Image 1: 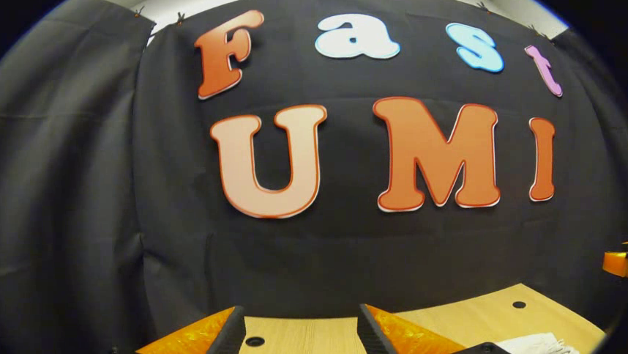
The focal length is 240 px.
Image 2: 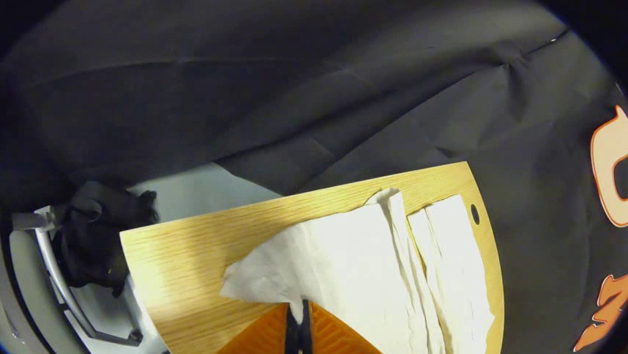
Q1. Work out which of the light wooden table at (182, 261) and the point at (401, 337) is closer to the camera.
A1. The light wooden table at (182, 261) is nearer the lens.

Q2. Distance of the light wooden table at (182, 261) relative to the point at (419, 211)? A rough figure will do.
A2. approx 291mm

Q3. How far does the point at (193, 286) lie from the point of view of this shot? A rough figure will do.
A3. Roughly 117mm from the viewpoint.

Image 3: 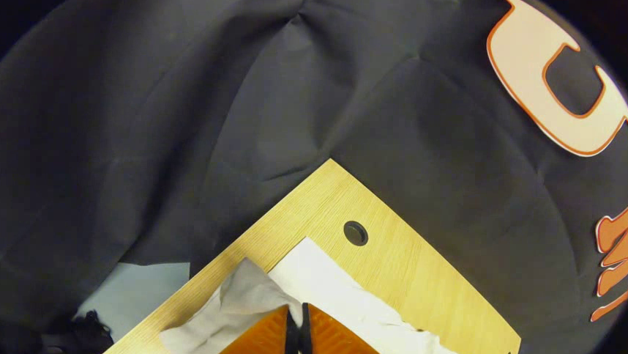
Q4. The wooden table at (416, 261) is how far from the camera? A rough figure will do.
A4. Depth: 455mm.

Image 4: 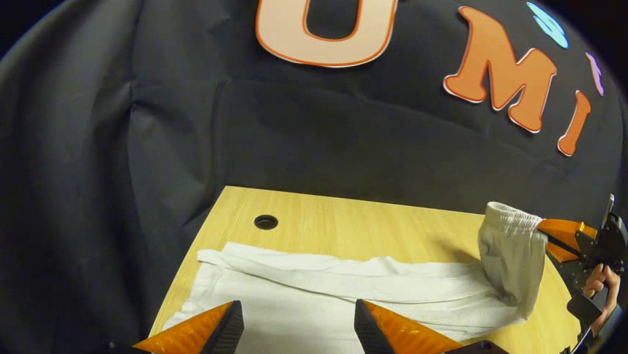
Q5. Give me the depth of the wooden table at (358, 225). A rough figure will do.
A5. Roughly 574mm.

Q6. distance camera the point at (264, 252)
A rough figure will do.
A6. Somewhere near 435mm.

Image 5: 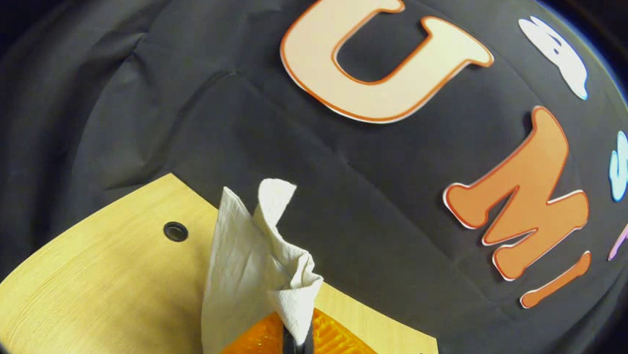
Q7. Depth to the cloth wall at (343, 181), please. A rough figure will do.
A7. The camera is 418mm from the cloth wall at (343, 181).

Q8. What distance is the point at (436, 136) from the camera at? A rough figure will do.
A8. Somewhere near 337mm.

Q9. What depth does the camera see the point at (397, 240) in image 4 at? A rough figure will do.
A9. Depth: 533mm.

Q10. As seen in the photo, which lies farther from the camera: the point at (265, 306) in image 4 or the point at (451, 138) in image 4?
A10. The point at (451, 138) in image 4 is further.

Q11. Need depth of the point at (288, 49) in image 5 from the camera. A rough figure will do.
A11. It's roughly 349mm from the lens.

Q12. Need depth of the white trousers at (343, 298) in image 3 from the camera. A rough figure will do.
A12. Roughly 306mm.

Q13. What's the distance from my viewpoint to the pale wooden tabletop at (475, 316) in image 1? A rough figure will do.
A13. Roughly 433mm from the viewpoint.

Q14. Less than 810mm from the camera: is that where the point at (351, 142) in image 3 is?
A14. Yes.

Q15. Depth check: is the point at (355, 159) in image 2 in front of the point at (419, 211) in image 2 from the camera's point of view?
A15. No.

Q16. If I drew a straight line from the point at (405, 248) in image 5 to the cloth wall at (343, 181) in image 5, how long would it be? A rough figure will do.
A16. It comes to 210mm.

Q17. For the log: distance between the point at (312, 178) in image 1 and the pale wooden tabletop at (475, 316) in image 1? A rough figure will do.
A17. They're about 646mm apart.

